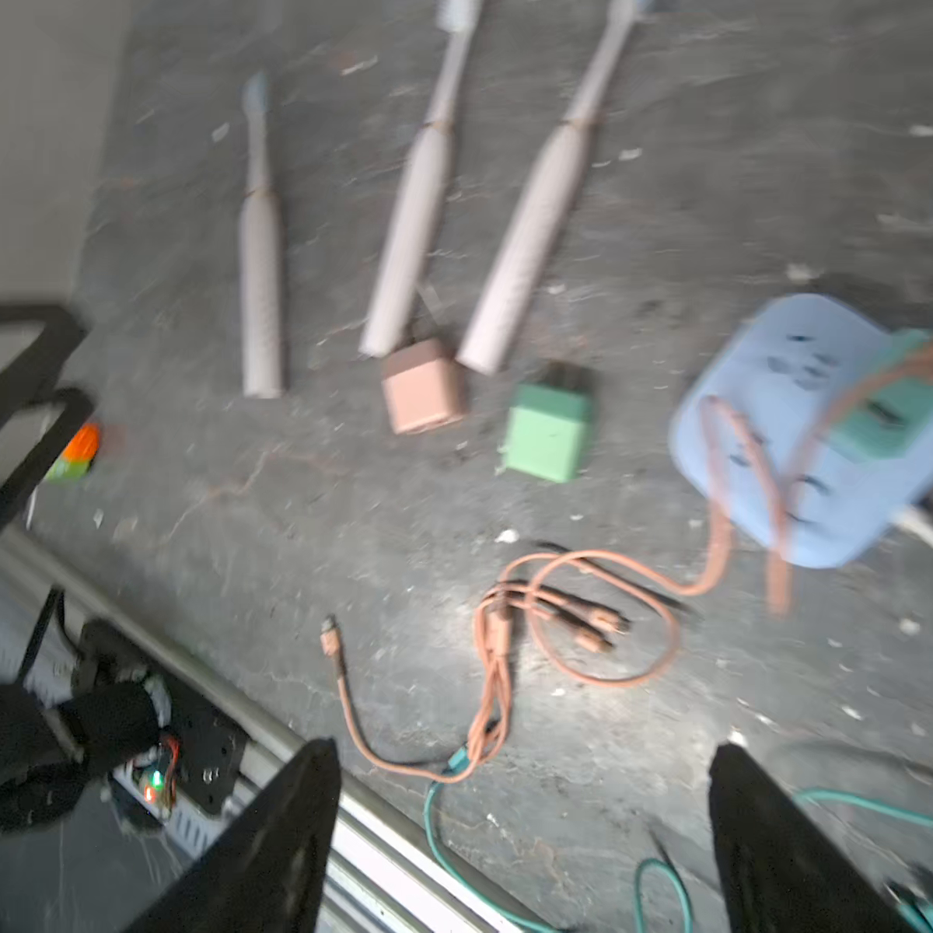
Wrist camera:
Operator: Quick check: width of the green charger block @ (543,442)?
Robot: ~4.3 cm.
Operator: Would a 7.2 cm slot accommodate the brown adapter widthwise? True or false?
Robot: True.
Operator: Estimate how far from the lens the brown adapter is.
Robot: ~30.8 cm.
